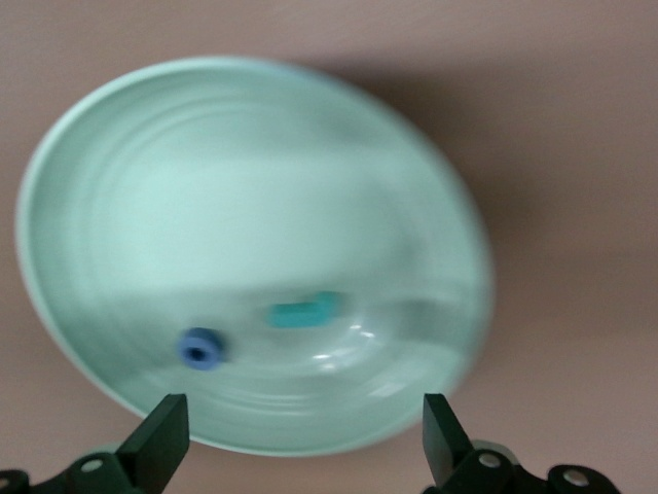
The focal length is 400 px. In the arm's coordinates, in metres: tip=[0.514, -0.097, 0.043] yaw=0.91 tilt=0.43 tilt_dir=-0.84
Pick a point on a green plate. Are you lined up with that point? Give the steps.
Green plate: at (216, 195)
Spot straight below the gripper: (318, 330)
Offset right in the image ≈ -0.042 m
Offset up in the image ≈ 0.071 m
Image right, in the arm's axes = (cos(yaw), sin(yaw)) = (cos(0.91), sin(0.91)) = (0.614, 0.790)
Image up, in the arm's axes = (-sin(yaw), cos(yaw)) = (-0.790, 0.614)
Move = offset right × image right + offset up × image up = -0.042 × (0.614, 0.790) + 0.071 × (-0.790, 0.614) = (-0.082, 0.010) m
New position = tip + move = (0.514, -0.097) + (-0.082, 0.010) = (0.432, -0.087) m
Distance to move = √((-0.082)² + 0.010²) = 0.083 m
Lined up (within 0.02 m)? 0.083 ≥ 0.02, so no
